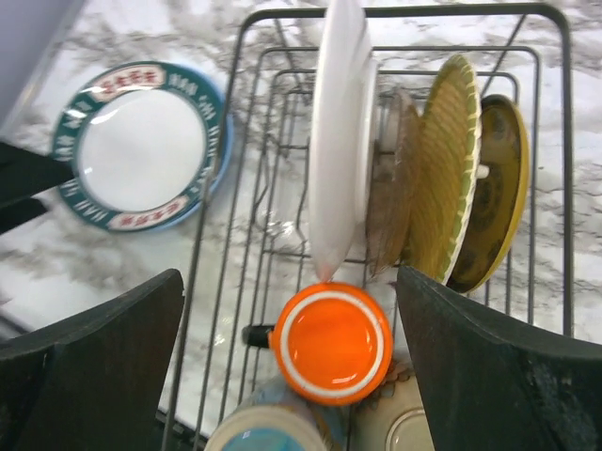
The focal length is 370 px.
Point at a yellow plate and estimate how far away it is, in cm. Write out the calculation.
Location: (500, 194)
Edge pixels: (477, 286), (512, 104)
Size in pixels = √((512 - 477)² + (286 - 104)²) = 185 px
Physical size ≈ 12.0 cm
Depth = focal length · physical size / size in pixels = 370 · 12.0 / 185 = 24.0 cm
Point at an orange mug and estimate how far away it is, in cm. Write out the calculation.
Location: (329, 340)
Edge pixels: (289, 301), (377, 386)
Size in pixels = √((377 - 289)² + (386 - 301)²) = 122 px
Physical size ≈ 8.1 cm
Depth = focal length · physical size / size in pixels = 370 · 8.1 / 122 = 24.6 cm
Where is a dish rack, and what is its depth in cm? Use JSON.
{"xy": [270, 86], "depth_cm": 42.1}
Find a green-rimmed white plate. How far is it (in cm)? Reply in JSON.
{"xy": [136, 133], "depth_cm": 42.1}
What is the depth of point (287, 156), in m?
0.400
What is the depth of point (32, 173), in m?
0.235
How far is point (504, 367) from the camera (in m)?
0.068
